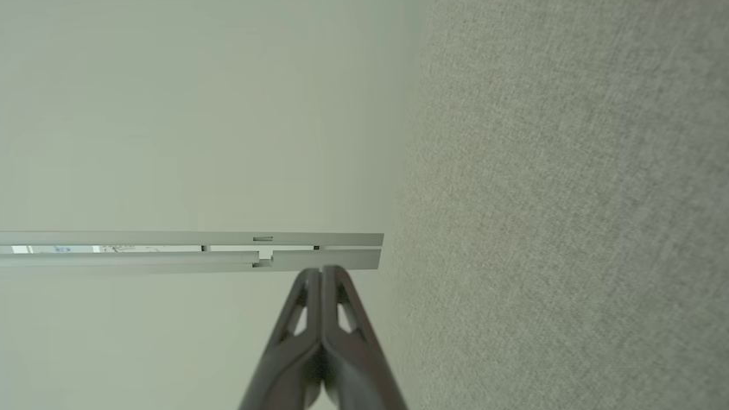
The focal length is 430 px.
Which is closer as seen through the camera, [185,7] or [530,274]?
[530,274]

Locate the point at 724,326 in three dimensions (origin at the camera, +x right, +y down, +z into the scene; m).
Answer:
(0.097, 0.033, 0.123)

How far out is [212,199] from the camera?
27.26 inches

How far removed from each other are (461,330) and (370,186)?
0.50 metres

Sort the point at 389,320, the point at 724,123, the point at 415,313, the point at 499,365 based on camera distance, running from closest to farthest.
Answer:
1. the point at 724,123
2. the point at 499,365
3. the point at 415,313
4. the point at 389,320

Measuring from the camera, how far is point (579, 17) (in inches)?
7.30

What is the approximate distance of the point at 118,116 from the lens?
23.91 inches

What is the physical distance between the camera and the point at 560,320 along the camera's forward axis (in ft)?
0.59

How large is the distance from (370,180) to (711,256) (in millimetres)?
619

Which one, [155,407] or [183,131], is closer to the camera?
[183,131]

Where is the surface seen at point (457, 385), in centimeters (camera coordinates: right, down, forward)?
(5.5, 10.7, 25.2)

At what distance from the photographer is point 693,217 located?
13.5 centimetres

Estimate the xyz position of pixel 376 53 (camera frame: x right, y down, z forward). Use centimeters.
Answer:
(1.5, -21.8, 65.0)

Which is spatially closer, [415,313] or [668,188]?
[668,188]

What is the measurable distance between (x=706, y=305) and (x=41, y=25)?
72.5 cm

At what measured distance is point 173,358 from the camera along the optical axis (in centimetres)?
75.6

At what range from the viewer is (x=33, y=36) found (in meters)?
0.54

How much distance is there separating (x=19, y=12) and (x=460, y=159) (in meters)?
0.62

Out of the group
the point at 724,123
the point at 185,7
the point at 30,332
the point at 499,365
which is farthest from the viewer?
the point at 30,332

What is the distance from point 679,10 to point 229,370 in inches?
33.11

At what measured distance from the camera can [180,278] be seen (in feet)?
2.29

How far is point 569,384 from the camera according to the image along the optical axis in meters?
0.17

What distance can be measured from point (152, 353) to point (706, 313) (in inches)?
32.37
